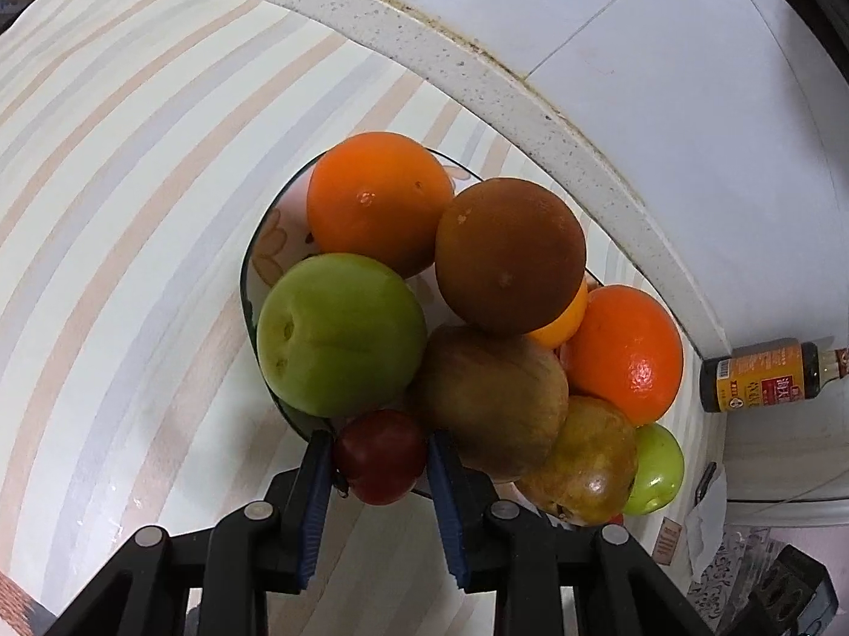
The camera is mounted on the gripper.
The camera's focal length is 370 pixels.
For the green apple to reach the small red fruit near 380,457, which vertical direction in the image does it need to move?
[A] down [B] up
[A] down
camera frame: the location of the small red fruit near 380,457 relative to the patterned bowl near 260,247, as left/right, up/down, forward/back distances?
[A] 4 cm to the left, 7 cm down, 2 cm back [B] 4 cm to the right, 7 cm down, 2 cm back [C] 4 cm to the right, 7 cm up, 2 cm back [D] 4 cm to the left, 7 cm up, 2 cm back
[B] 4 cm to the right, 7 cm down, 2 cm back
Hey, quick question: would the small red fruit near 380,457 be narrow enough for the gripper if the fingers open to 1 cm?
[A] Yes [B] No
[B] No
